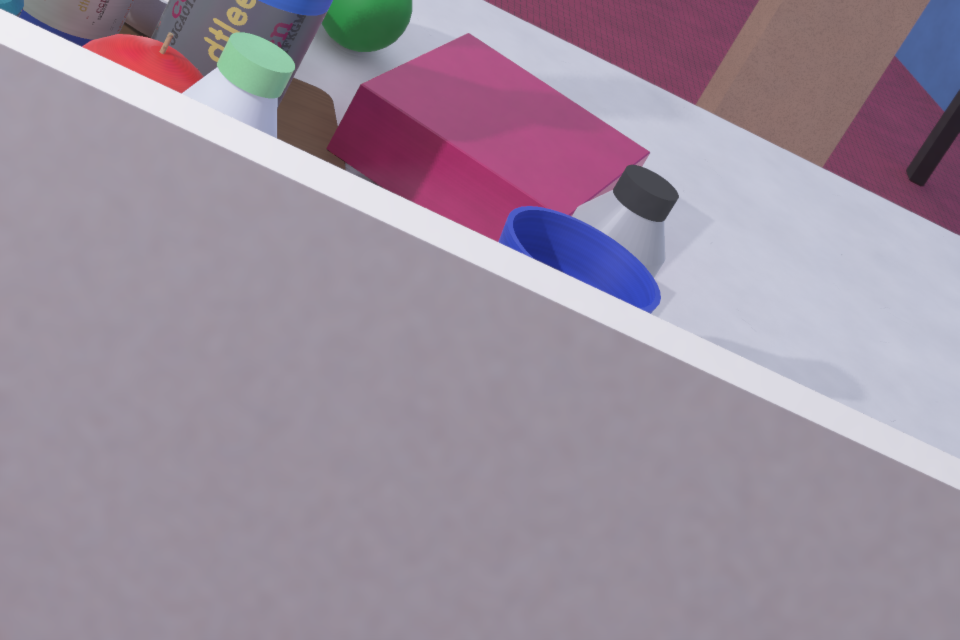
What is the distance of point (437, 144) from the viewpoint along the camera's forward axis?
3.930ft

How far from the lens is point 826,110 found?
2.898 meters

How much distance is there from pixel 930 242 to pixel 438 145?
0.527 meters

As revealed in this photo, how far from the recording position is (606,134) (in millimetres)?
1321

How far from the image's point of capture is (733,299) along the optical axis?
4.371 ft

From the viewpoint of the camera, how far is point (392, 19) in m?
1.336

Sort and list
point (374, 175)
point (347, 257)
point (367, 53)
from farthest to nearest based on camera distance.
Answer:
point (367, 53), point (374, 175), point (347, 257)

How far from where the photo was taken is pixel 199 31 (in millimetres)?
1071

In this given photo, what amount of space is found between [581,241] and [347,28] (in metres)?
0.298

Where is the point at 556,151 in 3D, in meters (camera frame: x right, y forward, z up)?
(0.042, 1.259, 0.093)

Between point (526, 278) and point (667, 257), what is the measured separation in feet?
2.387

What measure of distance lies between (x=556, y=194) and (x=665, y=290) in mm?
119

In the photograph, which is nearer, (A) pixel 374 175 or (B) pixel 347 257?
(B) pixel 347 257

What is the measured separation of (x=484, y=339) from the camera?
2.028 ft

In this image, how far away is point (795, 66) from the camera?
113.01 inches

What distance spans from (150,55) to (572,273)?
0.754 ft

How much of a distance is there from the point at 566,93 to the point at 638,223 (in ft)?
1.288

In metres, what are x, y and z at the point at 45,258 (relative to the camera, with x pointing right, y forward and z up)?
(-0.116, 0.607, 0.016)

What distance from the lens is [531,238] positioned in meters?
1.092

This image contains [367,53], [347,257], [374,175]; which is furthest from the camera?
[367,53]

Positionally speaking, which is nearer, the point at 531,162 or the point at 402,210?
the point at 402,210

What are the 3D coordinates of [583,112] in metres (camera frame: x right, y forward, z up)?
(0.061, 1.333, 0.122)

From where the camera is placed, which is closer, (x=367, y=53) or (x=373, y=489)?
(x=373, y=489)
